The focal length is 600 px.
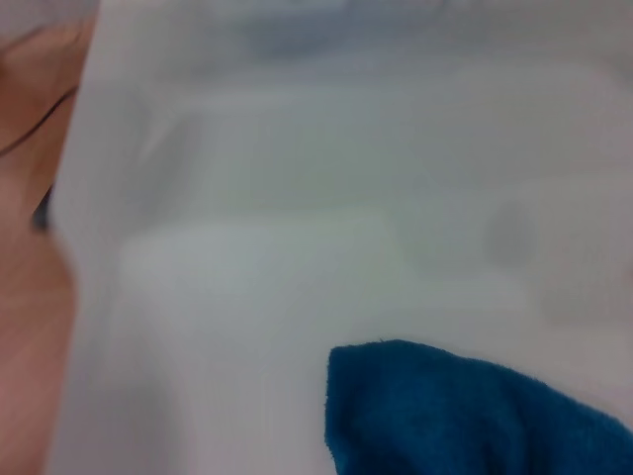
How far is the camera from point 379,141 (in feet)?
0.98

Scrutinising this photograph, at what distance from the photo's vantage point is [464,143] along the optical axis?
0.949 feet

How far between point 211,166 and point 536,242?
16.2cm

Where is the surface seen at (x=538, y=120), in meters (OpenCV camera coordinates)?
(0.103, -0.057, 0.289)

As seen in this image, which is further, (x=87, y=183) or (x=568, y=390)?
(x=87, y=183)

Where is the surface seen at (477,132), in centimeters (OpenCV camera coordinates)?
(7.5, -5.2, 29.1)

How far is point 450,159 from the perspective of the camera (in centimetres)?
28.6

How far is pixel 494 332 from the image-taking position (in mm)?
241

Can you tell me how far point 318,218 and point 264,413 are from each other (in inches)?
3.62

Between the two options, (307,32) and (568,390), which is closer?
(568,390)

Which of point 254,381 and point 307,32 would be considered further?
point 307,32

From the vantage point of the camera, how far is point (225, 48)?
349mm

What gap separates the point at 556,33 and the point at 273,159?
6.31 inches

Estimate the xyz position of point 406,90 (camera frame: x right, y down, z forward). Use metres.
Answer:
(0.043, -0.077, 0.312)

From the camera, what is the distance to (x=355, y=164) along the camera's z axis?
294mm

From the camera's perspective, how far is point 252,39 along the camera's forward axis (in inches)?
13.79

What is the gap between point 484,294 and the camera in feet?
0.82

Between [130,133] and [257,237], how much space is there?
10.3 cm

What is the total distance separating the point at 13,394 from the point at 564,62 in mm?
309

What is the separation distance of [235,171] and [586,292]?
0.562 feet

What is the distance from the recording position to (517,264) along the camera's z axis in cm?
25.5
